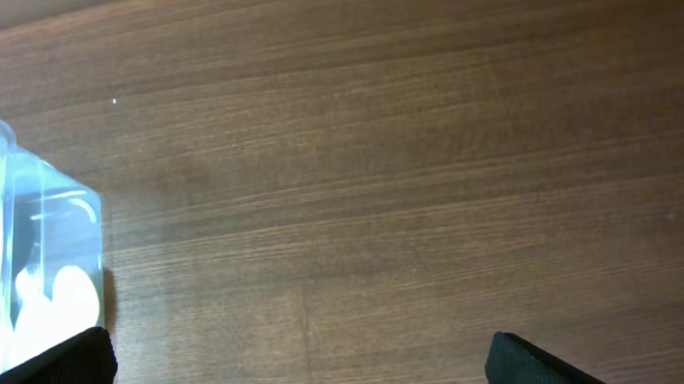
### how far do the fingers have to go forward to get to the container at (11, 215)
about 11.2cm

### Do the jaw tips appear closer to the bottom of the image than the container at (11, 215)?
yes

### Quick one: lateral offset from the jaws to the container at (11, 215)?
15.6cm left

